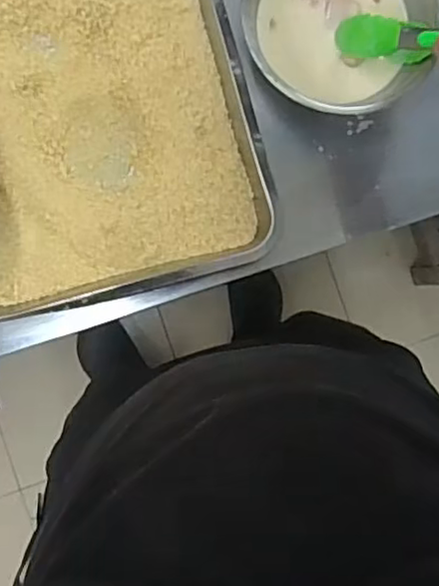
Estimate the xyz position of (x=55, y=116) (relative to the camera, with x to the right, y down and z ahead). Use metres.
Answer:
(-0.149, -0.162, 0.573)

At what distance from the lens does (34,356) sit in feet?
4.686

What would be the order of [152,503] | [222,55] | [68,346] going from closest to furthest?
[152,503] → [222,55] → [68,346]

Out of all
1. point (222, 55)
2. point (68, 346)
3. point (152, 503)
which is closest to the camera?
point (152, 503)

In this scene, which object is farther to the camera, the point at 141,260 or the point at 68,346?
the point at 68,346

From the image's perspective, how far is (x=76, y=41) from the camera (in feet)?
1.859

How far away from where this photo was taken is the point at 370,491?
11.49 inches

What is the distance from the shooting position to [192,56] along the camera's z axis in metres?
0.553

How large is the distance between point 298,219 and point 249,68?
14.5 centimetres

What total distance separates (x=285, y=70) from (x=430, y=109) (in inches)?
6.44

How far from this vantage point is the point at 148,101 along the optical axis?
56.9cm

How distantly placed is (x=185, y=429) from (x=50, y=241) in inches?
11.33

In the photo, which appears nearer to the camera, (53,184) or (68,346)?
(53,184)

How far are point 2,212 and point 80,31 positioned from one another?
178mm

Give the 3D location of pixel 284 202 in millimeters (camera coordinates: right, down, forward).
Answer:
(60, -85, 589)

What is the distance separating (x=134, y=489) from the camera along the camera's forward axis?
0.304 m

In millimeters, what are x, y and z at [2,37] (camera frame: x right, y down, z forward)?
(-194, -229, 558)

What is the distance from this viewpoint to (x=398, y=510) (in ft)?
0.930

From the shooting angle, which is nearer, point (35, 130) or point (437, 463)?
point (437, 463)

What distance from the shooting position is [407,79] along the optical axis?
1.759 ft

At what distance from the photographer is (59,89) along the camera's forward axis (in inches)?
22.52

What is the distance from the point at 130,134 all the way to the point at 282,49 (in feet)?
0.515

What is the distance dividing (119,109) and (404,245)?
111.9 cm
